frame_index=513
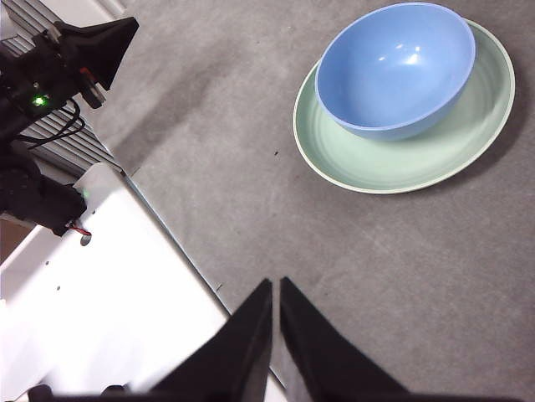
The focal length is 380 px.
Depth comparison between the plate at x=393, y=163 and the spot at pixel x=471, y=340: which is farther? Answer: The plate at x=393, y=163
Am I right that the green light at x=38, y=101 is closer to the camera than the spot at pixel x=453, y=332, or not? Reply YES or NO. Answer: NO
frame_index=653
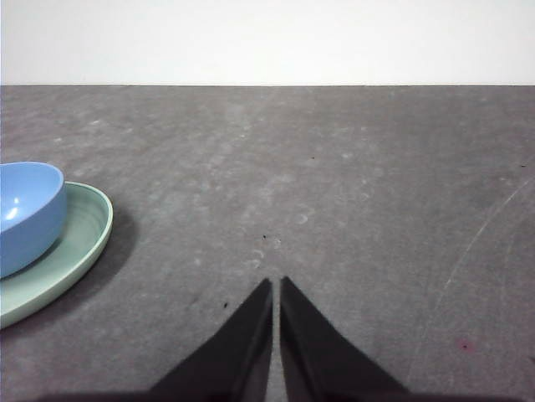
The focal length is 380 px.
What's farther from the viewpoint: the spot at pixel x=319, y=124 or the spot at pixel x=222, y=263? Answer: The spot at pixel x=319, y=124
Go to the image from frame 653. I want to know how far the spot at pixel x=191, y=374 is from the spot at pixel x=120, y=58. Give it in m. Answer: 0.794 metres
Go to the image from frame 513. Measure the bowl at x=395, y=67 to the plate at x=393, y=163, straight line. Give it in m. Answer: 0.104 metres
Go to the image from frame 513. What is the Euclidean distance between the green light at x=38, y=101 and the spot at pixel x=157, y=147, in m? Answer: 0.154 metres
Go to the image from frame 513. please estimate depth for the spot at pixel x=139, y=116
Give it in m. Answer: 0.548 metres
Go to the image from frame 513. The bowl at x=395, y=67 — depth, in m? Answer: 0.382 metres
